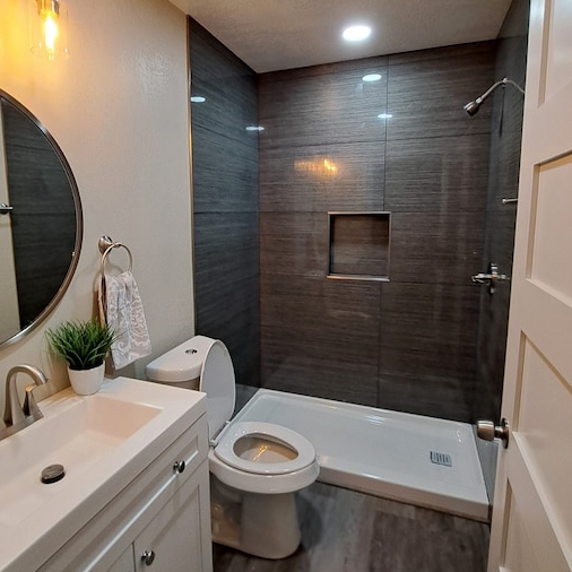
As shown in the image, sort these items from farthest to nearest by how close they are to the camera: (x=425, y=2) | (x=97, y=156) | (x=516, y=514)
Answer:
(x=425, y=2)
(x=97, y=156)
(x=516, y=514)

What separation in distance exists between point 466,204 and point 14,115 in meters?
2.27

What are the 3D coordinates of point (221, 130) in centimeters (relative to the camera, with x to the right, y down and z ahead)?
(-37, -89, 220)

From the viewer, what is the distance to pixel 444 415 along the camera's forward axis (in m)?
2.66

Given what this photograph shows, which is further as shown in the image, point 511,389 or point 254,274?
point 254,274

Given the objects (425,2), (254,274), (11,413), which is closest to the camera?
(11,413)

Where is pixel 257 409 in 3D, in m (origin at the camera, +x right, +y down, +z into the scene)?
(-0.20, 0.85, 2.77)

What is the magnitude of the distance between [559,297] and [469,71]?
2063 mm

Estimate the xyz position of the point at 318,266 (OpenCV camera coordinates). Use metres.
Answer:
(0.22, -0.14, 2.75)

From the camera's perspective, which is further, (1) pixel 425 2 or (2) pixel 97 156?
(1) pixel 425 2

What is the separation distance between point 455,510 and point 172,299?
1.69 m

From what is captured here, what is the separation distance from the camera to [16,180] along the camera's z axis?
3.72ft

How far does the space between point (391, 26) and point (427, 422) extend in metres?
2.32

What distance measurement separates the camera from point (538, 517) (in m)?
0.76

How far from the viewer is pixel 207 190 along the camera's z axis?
2102mm

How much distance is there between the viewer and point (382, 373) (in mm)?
2734

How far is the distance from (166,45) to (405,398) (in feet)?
8.10

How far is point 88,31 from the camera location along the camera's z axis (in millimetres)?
1313

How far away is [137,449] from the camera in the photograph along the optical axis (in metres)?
1.03

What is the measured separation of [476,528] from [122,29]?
2633mm

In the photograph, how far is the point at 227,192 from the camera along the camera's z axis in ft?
7.65

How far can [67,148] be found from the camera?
1272mm

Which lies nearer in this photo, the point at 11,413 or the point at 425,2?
the point at 11,413
